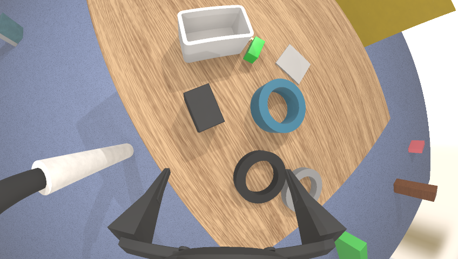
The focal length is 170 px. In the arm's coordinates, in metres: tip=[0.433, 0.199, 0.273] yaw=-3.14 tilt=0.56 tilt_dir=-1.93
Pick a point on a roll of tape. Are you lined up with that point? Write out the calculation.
Roll of tape: pixel (273, 186)
Where the gripper would land: (203, 146)
Offset right in the picture ≈ 0.152 m
Offset up in the picture ≈ -0.091 m
Picture right, in the arm's axes = (cos(yaw), sin(yaw)) = (cos(-3.14), sin(-3.14)) = (-1.000, -0.002)
Picture up, in the arm's axes = (-sin(yaw), cos(yaw)) = (0.002, -1.000)
Move = offset right × picture right + offset up × picture up = 0.152 × (-1.000, -0.002) + (-0.091) × (0.002, -1.000) = (-0.152, 0.091) m
Target = tip + move = (0.433, 0.199) + (-0.152, 0.091) = (0.281, 0.290) m
Distance to move = √((-0.152)² + 0.091²) = 0.177 m
Lined up (within 0.02 m)? 0.177 ≥ 0.02, so no
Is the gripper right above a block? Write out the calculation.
Block: pixel (203, 108)
Where the gripper would land: (203, 146)
Offset right in the picture ≈ -0.005 m
Offset up in the picture ≈ 0.068 m
Picture right, in the arm's axes = (cos(yaw), sin(yaw)) = (cos(-3.14), sin(-3.14)) = (-1.000, -0.002)
Picture up, in the arm's axes = (-sin(yaw), cos(yaw)) = (0.002, -1.000)
Move = offset right × picture right + offset up × picture up = -0.005 × (-1.000, -0.002) + 0.068 × (0.002, -1.000) = (0.005, -0.068) m
Target = tip + move = (0.433, 0.199) + (0.005, -0.068) = (0.438, 0.131) m
Distance to move = √(0.005² + (-0.068)²) = 0.068 m
Lined up (within 0.02 m)? 0.068 ≥ 0.02, so no
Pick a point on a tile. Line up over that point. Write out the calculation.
Tile: pixel (293, 63)
Where the gripper would land: (203, 146)
Offset right in the picture ≈ 0.217 m
Offset up in the picture ≈ 0.202 m
Picture right, in the arm's axes = (cos(yaw), sin(yaw)) = (cos(-3.14), sin(-3.14)) = (-1.000, -0.002)
Picture up, in the arm's axes = (-sin(yaw), cos(yaw)) = (0.002, -1.000)
Move = offset right × picture right + offset up × picture up = 0.217 × (-1.000, -0.002) + 0.202 × (0.002, -1.000) = (-0.217, -0.202) m
Target = tip + move = (0.433, 0.199) + (-0.217, -0.202) = (0.216, -0.003) m
Distance to move = √((-0.217)² + (-0.202)²) = 0.296 m
Lined up already (within 0.02 m)? 0.296 ≥ 0.02, so no
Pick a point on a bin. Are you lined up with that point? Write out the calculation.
Bin: pixel (213, 27)
Where the gripper would land: (203, 146)
Offset right in the picture ≈ 0.012 m
Offset up in the picture ≈ 0.264 m
Picture right, in the arm's axes = (cos(yaw), sin(yaw)) = (cos(-3.14), sin(-3.14)) = (-1.000, -0.002)
Picture up, in the arm's axes = (-sin(yaw), cos(yaw)) = (0.002, -1.000)
Move = offset right × picture right + offset up × picture up = 0.012 × (-1.000, -0.002) + 0.264 × (0.002, -1.000) = (-0.011, -0.264) m
Target = tip + move = (0.433, 0.199) + (-0.011, -0.264) = (0.422, -0.065) m
Distance to move = √((-0.011)² + (-0.264)²) = 0.264 m
Lined up (within 0.02 m)? 0.264 ≥ 0.02, so no
